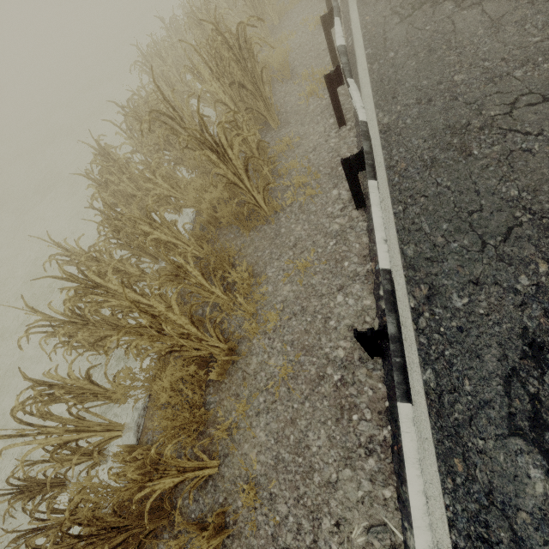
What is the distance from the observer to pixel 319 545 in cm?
242

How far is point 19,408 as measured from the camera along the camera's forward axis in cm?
359

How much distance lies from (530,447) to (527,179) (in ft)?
8.12

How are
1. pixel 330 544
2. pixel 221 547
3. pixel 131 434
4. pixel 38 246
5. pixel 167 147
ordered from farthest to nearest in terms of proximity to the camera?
pixel 38 246
pixel 167 147
pixel 131 434
pixel 221 547
pixel 330 544

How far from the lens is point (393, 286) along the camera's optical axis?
86.5 inches

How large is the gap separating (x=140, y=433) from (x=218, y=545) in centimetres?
201

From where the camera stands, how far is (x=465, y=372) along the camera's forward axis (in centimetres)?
236

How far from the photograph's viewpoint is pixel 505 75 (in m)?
3.49

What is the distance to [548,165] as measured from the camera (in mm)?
2768

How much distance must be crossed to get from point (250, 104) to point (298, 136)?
3.82 ft

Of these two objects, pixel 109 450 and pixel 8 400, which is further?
pixel 8 400

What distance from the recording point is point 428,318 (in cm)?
269

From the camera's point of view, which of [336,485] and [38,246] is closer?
[336,485]

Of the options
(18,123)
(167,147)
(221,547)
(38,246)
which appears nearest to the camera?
(221,547)

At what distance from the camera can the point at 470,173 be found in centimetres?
313

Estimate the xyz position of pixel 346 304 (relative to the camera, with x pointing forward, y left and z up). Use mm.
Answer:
(3291, -859, -365)

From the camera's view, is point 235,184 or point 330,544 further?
point 235,184

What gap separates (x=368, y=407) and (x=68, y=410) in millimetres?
4127

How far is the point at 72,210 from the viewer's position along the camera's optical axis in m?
10.7

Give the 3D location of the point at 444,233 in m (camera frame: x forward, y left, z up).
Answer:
(2.97, -1.84, 0.44)

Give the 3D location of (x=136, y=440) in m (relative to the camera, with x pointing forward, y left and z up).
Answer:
(4.11, 2.06, -2.48)

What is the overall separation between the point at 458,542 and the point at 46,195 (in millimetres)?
17764

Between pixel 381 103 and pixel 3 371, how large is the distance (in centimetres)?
1102
